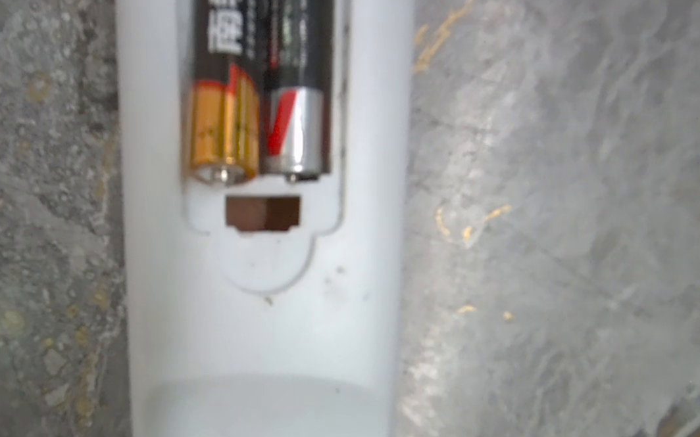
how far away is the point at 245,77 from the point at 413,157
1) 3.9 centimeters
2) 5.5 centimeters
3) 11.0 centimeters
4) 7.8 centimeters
1
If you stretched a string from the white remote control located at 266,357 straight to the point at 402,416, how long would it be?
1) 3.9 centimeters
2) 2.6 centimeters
1
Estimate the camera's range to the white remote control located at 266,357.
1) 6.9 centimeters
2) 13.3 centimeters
1
